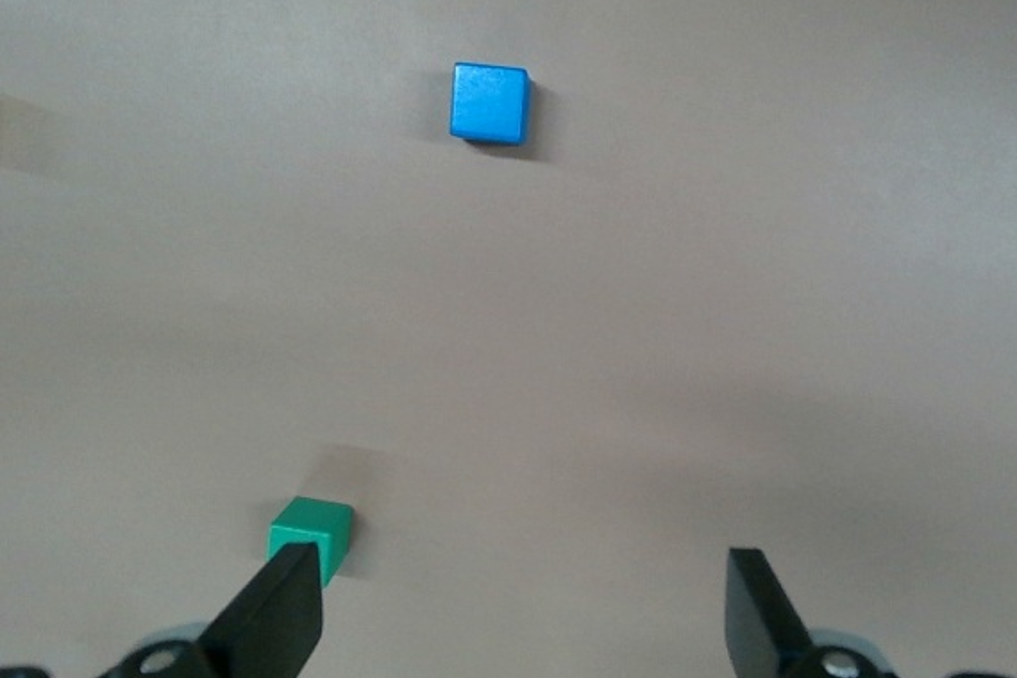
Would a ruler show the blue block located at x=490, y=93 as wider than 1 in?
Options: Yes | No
Yes
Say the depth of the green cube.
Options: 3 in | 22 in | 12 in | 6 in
22 in
